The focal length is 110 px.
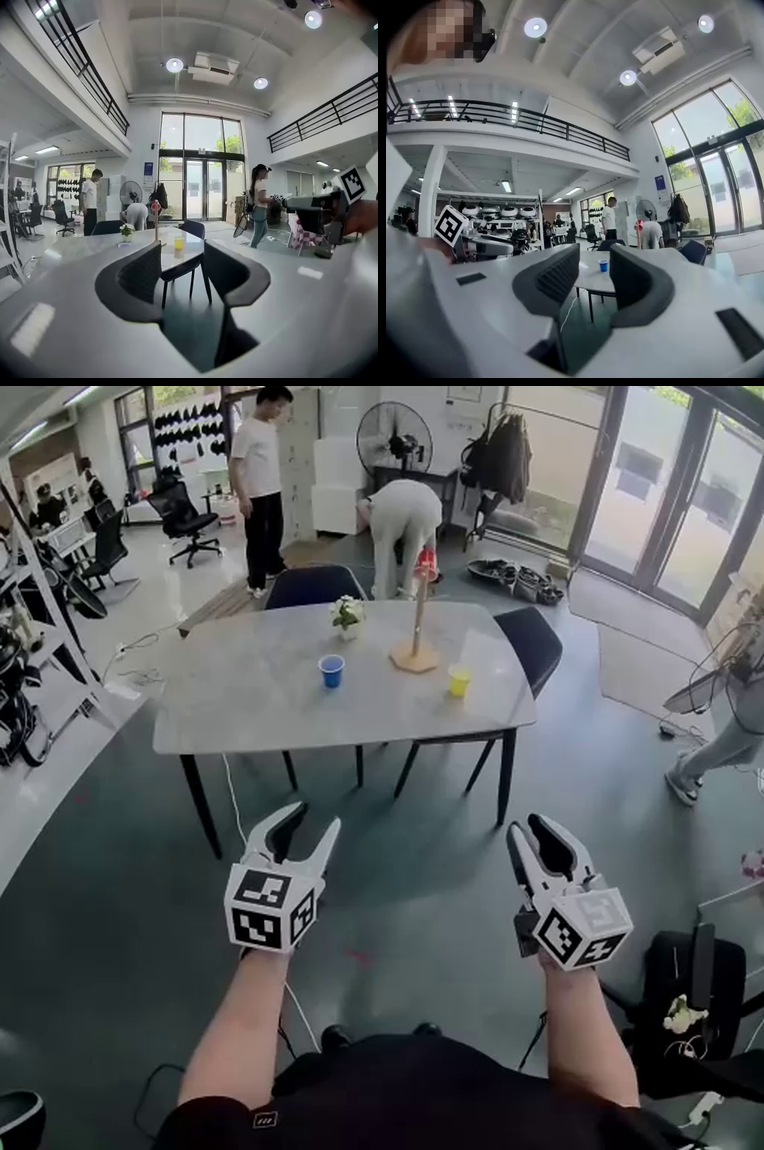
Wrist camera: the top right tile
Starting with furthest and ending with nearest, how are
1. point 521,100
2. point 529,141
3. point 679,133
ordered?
point 521,100 > point 679,133 > point 529,141

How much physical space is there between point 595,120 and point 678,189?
12.442 feet

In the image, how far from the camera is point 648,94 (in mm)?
2698

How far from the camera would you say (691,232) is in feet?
6.595

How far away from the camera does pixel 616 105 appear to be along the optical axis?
413.3 centimetres

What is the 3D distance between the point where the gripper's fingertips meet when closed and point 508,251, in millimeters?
240

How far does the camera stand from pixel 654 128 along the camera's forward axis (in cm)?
323.3

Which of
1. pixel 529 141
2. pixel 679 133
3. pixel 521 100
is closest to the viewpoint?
pixel 529 141

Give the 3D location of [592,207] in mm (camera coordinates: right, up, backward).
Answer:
(918, -1019, -5859)

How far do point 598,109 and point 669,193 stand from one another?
404.0 centimetres

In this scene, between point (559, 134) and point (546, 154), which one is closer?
point (546, 154)

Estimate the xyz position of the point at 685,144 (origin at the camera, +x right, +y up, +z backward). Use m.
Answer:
(3.380, 1.455, -2.297)

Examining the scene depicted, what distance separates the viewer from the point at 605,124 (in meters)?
4.002

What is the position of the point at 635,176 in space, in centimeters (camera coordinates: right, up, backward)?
(209.6, 46.5, -350.9)

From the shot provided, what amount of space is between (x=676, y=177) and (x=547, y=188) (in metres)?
5.107

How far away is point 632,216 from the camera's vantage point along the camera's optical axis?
129.01 inches

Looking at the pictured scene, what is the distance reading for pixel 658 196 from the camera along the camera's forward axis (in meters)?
2.868

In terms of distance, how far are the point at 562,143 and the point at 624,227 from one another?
332.8 centimetres

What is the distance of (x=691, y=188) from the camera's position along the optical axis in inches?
84.93

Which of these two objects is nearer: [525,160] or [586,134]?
[525,160]

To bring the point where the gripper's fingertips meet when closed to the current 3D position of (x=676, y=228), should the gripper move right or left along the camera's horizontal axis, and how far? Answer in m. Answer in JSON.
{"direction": "right", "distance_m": 2.675}

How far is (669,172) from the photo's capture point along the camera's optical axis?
2782mm

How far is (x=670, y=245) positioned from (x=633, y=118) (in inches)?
184.54

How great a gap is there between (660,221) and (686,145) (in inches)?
100.90

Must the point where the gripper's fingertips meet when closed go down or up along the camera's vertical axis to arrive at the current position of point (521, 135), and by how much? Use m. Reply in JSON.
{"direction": "up", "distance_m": 1.056}

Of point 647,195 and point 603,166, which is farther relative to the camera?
point 647,195

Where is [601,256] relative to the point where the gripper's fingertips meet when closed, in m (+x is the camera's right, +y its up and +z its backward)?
(0.233, -0.636, -0.896)
